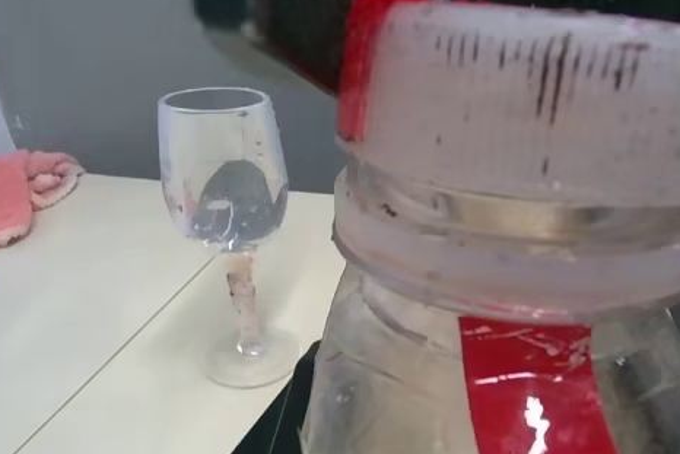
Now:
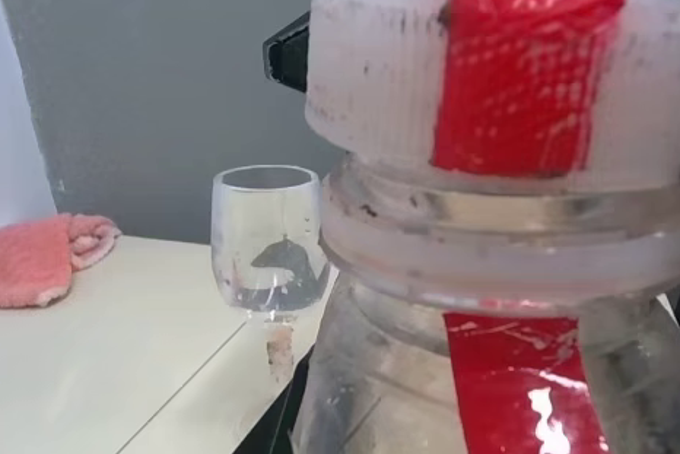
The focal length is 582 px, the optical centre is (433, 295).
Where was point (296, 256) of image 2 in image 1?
[254, 183]
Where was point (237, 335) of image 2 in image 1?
[203, 271]
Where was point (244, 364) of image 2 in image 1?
[210, 300]
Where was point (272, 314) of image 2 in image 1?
[230, 244]
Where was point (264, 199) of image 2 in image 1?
[213, 121]
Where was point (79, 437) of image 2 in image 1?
[42, 374]
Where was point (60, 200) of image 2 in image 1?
[18, 137]
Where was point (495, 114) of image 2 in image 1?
moved
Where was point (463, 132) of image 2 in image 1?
moved
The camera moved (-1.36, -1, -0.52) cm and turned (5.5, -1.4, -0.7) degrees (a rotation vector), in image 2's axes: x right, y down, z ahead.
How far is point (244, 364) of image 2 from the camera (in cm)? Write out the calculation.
Match in image 1: (210, 300)
Lens distortion: small
Without the rotation = (210, 300) rotated by (-5.5, 1.4, 0.7) degrees = (225, 353)
Disparity in x = 225 - 244 = -19 px
Pixels from centre = 225 - 433 = -208 px
Depth = (focal length * move right - pixels from centre * move ahead) / disparity = (582 * (-1.36) - (-208) * (-0.52)) / (-19) = (-791.52 - 108.16) / (-19) = -899.68 / (-19) = 47.4 cm
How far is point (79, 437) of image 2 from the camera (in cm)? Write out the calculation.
Match in image 1: (42, 374)
Lens distortion: too large to triangulate
Estimated depth: about 38.7 cm
